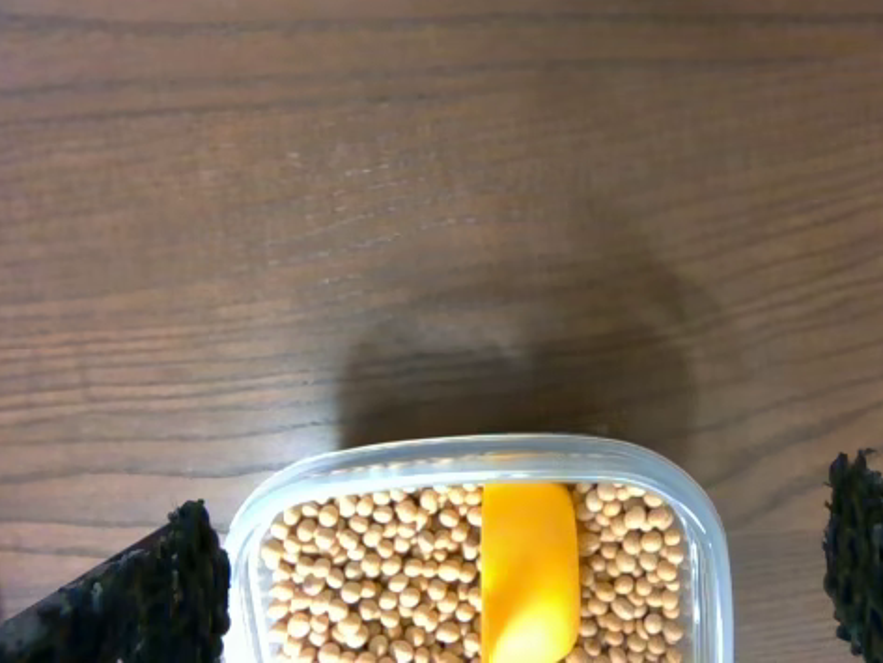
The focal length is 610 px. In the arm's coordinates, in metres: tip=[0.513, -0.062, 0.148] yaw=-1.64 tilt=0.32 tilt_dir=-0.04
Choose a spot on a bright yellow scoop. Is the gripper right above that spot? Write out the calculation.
Bright yellow scoop: pixel (531, 533)
Spot straight below the gripper: (508, 365)
Gap right in the image ≈ 0.008 m
Gap up in the image ≈ -0.041 m
Image right, in the arm's axes = (cos(yaw), sin(yaw)) = (cos(-1.64), sin(-1.64)) = (-0.069, -0.998)
Image up, in the arm's axes = (-sin(yaw), cos(yaw)) = (0.998, -0.069)
Move = gap right × image right + gap up × image up = 0.008 × (-0.069, -0.998) + (-0.041) × (0.998, -0.069) = (-0.041, -0.005) m
Target = tip + move = (0.513, -0.062) + (-0.041, -0.005) = (0.472, -0.067) m
Length of the move = √((-0.041)² + (-0.005)²) = 0.041 m
Lined up (within 0.02 m)? 0.041 ≥ 0.02, so no
